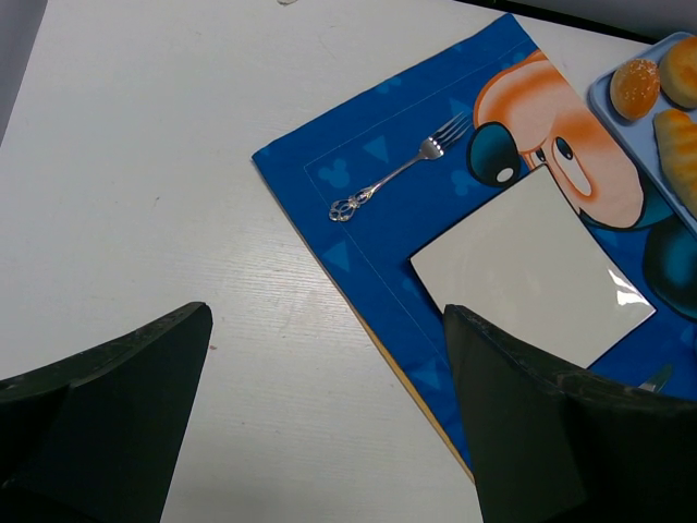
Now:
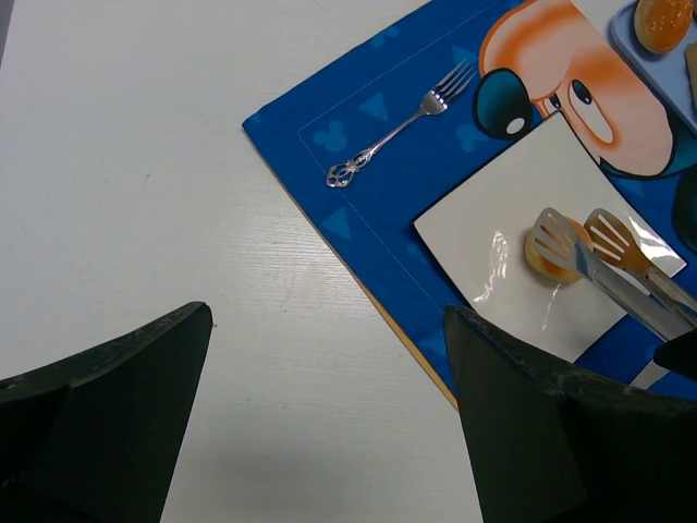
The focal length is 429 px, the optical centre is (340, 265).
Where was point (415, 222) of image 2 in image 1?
[411, 259]
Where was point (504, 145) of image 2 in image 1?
[494, 192]
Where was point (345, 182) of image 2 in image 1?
[347, 217]
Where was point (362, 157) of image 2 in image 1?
[363, 194]
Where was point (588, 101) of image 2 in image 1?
[570, 157]
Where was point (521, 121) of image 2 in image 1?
[510, 171]
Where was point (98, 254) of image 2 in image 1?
[102, 271]
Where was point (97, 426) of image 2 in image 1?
on the gripper
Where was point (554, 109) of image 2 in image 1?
[540, 162]
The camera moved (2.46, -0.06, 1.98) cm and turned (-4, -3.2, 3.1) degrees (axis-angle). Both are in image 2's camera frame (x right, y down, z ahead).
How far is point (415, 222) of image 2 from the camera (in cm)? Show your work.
In image 1: (411, 259)
Lens distortion: small
Corrected for the turn = (411, 259) rotated by (4, 3.2, -3.1) degrees = (435, 224)
Shift in x = 435 - 415 = 20 px
Pixels from centre = 435 - 340 = 95 px
Depth = (focal length × move right - pixels from centre × move ahead) / shift = (429 × 2.46 - 95 × 1.98) / 20 = (1055.34 - 188.1) / 20 = 867.24 / 20 = 43.4 cm
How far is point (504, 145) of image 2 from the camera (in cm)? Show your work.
In image 1: (494, 192)
Lens distortion: small
Corrected for the turn = (494, 192) rotated by (4, 3.2, -3.1) degrees = (519, 150)
Shift in x = 519 - 504 = 15 px
Pixels from centre = 519 - 340 = 179 px
Depth = (focal length × move right - pixels from centre × move ahead) / shift = (429 × 2.46 - 179 × 1.98) / 15 = (1055.34 - 354.42) / 15 = 700.92 / 15 = 46.7 cm
